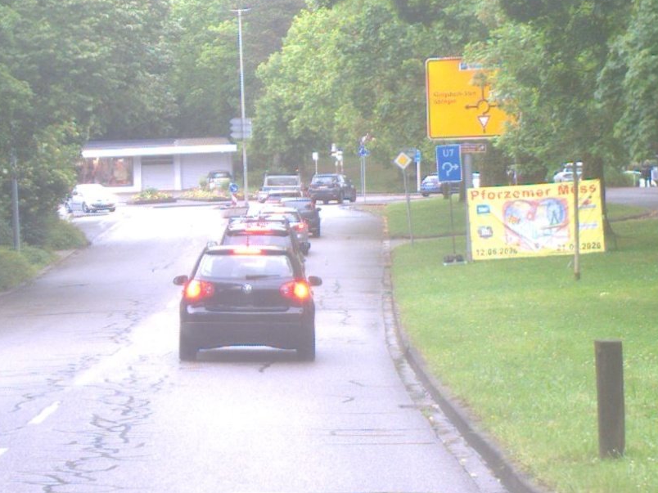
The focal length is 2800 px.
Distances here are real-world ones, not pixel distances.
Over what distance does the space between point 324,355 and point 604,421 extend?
51.0 ft

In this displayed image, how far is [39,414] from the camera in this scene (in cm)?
2486

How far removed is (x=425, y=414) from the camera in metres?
24.6

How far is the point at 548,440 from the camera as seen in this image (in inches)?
747

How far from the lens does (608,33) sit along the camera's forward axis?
44000 mm

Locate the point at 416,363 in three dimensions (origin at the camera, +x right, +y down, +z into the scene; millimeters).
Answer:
(1045, 1398, 33666)

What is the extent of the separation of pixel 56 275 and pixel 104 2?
10.8 m

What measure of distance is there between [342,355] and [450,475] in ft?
56.5

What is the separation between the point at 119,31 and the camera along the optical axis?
206ft

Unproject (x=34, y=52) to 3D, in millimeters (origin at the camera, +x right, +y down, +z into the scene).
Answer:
(-6524, -4266, 62032)

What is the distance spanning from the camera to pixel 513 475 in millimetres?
18431

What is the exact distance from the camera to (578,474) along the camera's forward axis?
16.3 meters

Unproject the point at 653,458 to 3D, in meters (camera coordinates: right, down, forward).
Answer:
(1.95, 1.27, 16.94)

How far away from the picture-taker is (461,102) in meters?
70.0

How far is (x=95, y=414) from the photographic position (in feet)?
80.7
